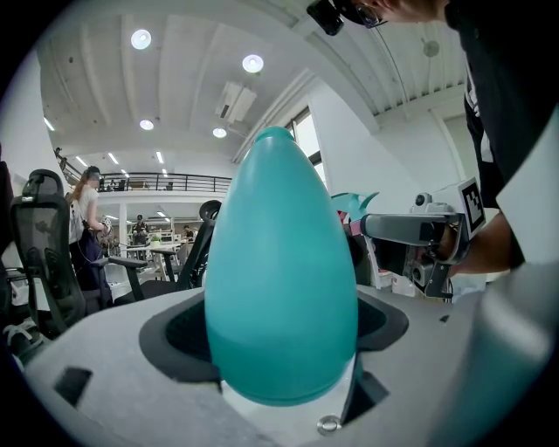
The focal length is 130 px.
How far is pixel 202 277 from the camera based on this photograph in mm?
695

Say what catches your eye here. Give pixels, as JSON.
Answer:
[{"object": "teal spray bottle", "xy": [279, 279]}]
